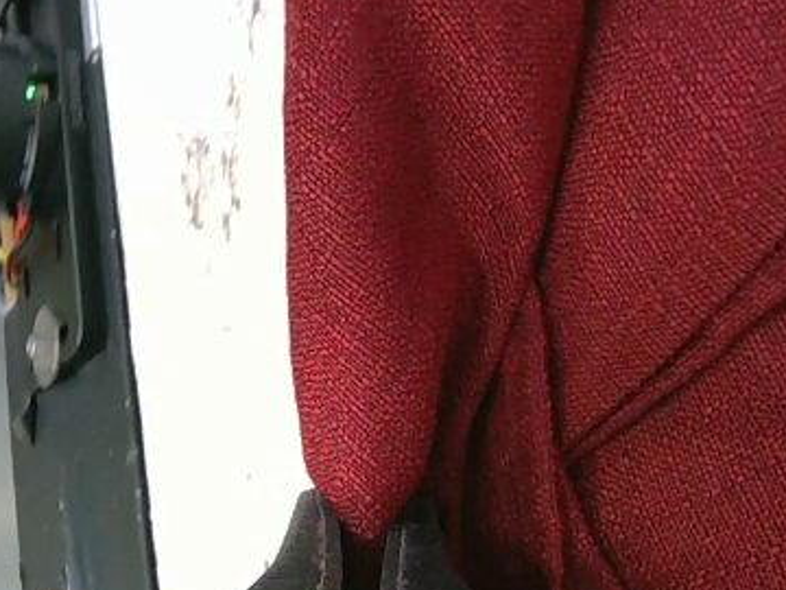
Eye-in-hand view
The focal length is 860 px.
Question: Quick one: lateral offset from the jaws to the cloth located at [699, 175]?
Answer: 5 cm to the right

